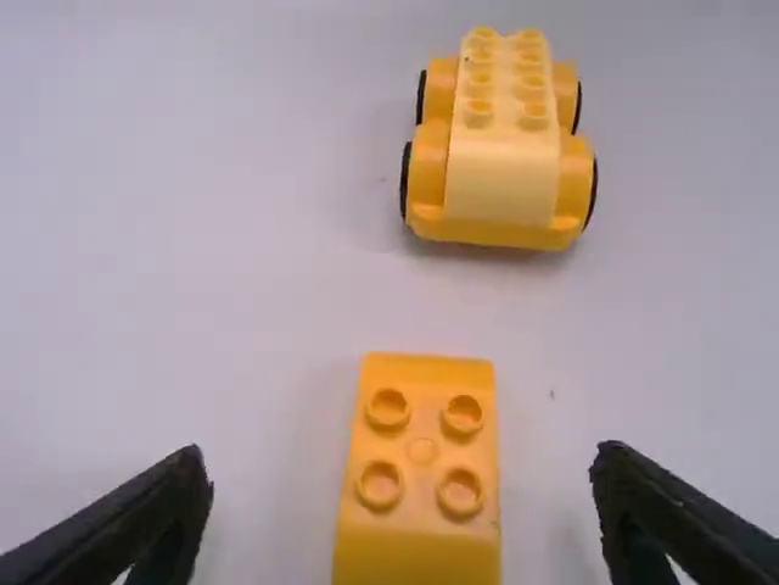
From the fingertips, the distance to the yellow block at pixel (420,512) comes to 9 mm.
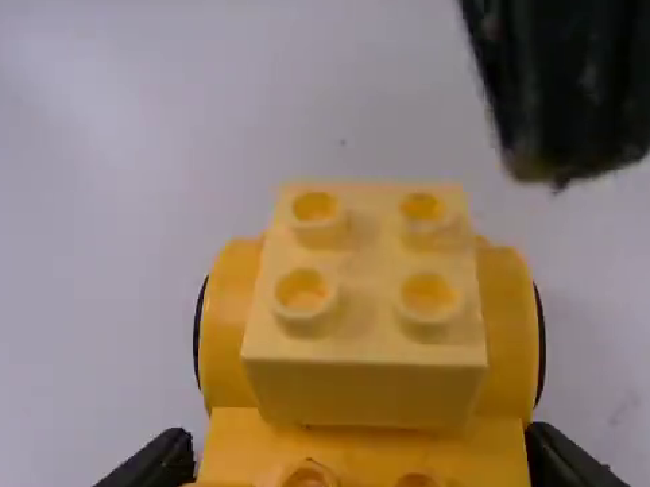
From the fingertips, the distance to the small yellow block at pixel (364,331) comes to 35 mm.
